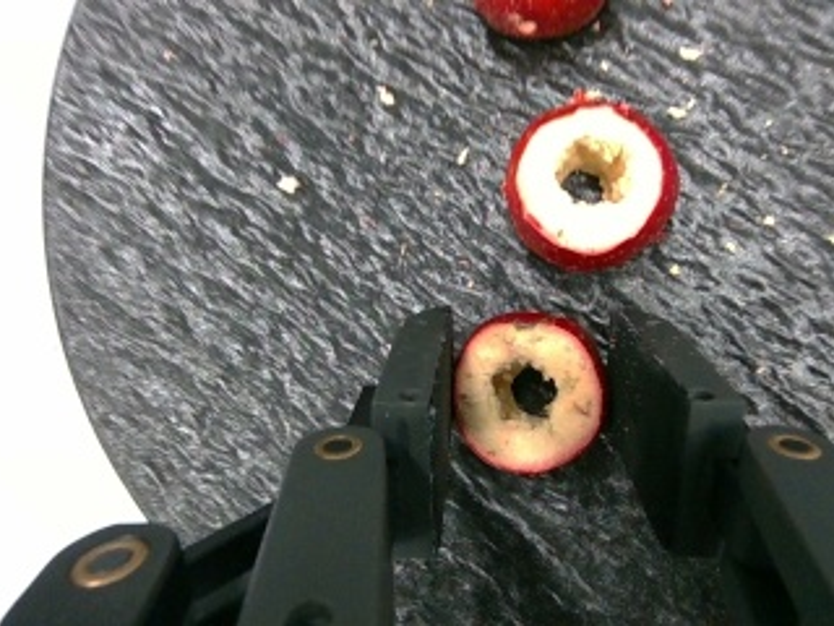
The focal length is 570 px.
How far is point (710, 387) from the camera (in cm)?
7.1
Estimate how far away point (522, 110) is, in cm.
11.8
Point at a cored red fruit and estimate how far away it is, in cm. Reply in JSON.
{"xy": [519, 429], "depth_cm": 8.3}
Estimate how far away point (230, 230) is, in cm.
12.7
